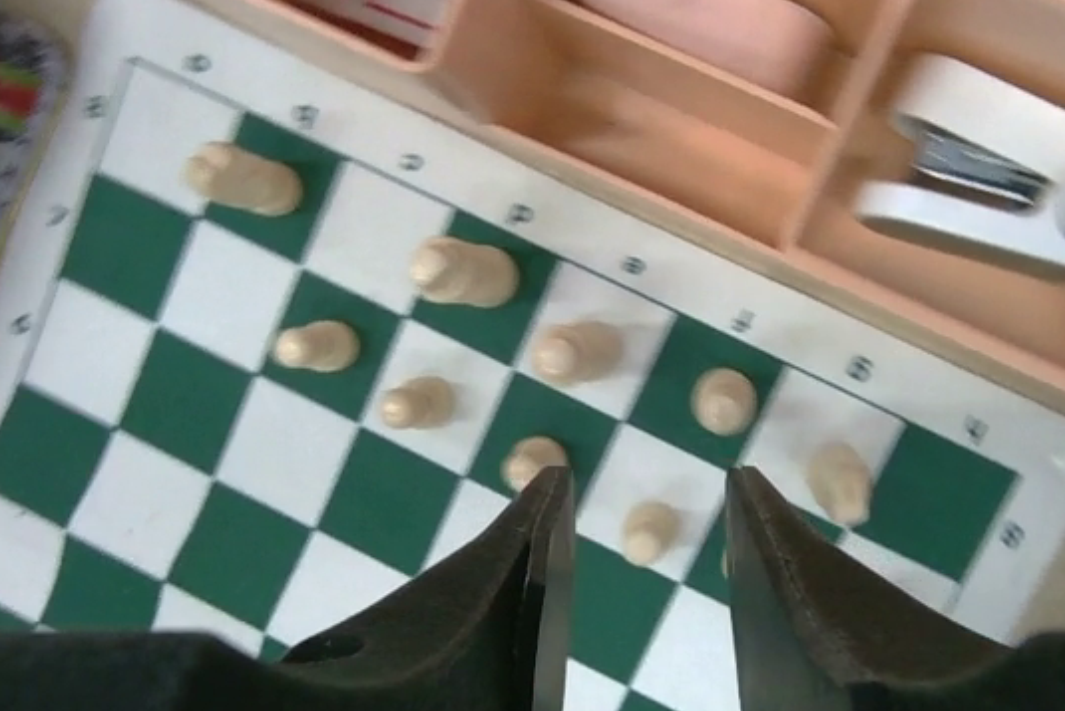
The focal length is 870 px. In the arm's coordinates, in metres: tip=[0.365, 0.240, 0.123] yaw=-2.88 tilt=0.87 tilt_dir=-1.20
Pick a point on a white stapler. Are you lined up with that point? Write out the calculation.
White stapler: at (1032, 194)
Spot straight below the gripper: (701, 434)
Gap right in the image ≈ 0.080 m
Gap up in the image ≈ 0.059 m
Image right, in the arm's axes = (cos(yaw), sin(yaw)) = (cos(-2.88), sin(-2.88)) = (-0.966, -0.259)
Image up, in the arm's axes = (-sin(yaw), cos(yaw)) = (0.259, -0.966)
Move = gap right × image right + gap up × image up = 0.080 × (-0.966, -0.259) + 0.059 × (0.259, -0.966) = (-0.062, -0.078) m
Target = tip + move = (0.365, 0.240) + (-0.062, -0.078) = (0.303, 0.162) m
Length of the move = √((-0.062)² + (-0.078)²) = 0.100 m
Lined up (within 0.02 m)? 0.100 ≥ 0.02, so no
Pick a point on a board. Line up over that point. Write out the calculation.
Board: at (170, 482)
Spot straight below the gripper: (701, 434)
Gap right in the image ≈ -0.170 m
Gap up in the image ≈ -0.017 m
Image right, in the arm's axes = (cos(yaw), sin(yaw)) = (cos(-2.88), sin(-2.88)) = (-0.966, -0.259)
Image up, in the arm's axes = (-sin(yaw), cos(yaw)) = (0.259, -0.966)
Move = gap right × image right + gap up × image up = -0.170 × (-0.966, -0.259) + (-0.017) × (0.259, -0.966) = (0.160, 0.060) m
Target = tip + move = (0.365, 0.240) + (0.160, 0.060) = (0.525, 0.300) m
Length of the move = √(0.160² + 0.060²) = 0.171 m
Already lined up (within 0.02 m)? 0.171 ≥ 0.02, so no
